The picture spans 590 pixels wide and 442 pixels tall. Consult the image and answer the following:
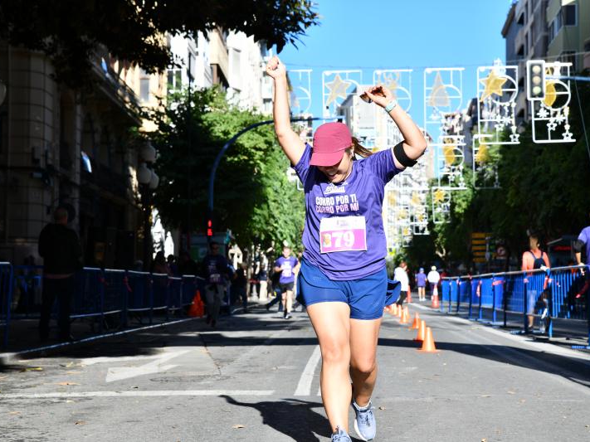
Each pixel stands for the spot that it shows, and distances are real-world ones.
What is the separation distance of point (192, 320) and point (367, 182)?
20.3 m

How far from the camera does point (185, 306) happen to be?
29.1 meters

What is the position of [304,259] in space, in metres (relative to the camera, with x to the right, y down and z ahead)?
(0.06, 0.22, 6.00)

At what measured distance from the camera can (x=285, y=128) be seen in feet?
20.2

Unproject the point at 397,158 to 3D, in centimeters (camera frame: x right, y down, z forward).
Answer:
(58, -35, 594)

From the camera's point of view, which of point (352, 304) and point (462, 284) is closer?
point (352, 304)

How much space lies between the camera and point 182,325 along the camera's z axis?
2251 centimetres

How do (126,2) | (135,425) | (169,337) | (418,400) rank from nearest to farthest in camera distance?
(135,425) → (418,400) → (126,2) → (169,337)

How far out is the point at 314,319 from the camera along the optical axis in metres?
5.73

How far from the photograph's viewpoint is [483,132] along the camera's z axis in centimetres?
6887

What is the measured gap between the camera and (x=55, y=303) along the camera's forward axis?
53.4ft

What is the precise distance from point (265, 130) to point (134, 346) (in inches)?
1176

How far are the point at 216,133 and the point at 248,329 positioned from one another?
74.4 ft

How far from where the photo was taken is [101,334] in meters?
16.7

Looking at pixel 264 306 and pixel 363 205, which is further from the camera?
pixel 264 306

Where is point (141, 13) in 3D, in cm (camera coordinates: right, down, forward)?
(-225, -304, 1530)

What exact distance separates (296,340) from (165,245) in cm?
4042

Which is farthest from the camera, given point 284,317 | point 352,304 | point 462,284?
point 462,284

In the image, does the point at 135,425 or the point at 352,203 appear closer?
the point at 352,203

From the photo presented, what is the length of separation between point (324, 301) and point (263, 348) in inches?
348

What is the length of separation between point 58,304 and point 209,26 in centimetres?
476

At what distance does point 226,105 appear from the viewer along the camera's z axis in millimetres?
45003

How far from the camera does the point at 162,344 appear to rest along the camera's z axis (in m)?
15.4
